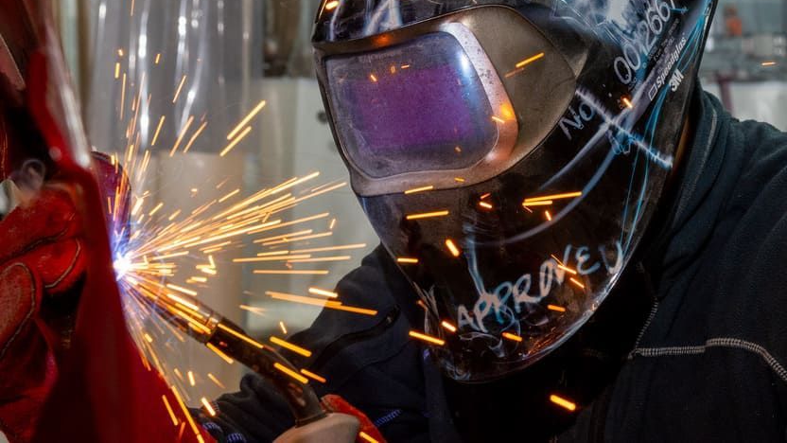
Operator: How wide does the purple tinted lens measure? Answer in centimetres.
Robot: About 9.3 centimetres, judging by the image.
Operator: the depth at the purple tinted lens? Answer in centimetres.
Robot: Looks like 81.3 centimetres.
